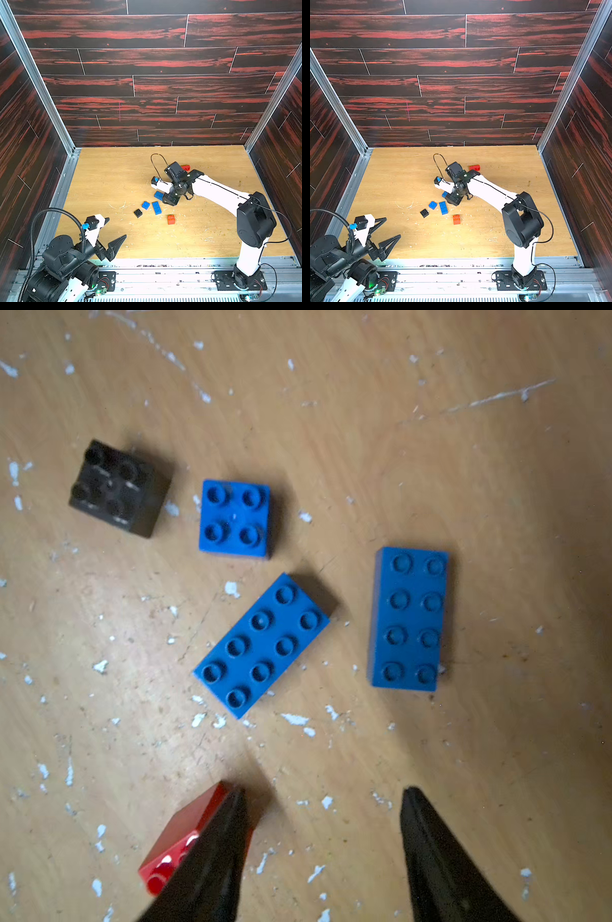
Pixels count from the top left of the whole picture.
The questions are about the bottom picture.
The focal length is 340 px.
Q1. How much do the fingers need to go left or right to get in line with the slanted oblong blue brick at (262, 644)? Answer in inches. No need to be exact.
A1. Left 1 in.

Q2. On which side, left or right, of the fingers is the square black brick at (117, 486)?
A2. Left.

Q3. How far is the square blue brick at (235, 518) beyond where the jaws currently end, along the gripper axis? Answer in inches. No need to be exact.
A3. Roughly 4 in.

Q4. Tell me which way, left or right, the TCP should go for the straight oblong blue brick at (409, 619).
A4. Right.

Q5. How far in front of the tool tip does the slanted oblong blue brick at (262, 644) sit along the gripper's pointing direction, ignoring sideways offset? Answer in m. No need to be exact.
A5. Roughly 0.08 m.

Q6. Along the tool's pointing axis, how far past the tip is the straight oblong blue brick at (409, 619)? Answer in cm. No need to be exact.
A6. Roughly 8 cm.

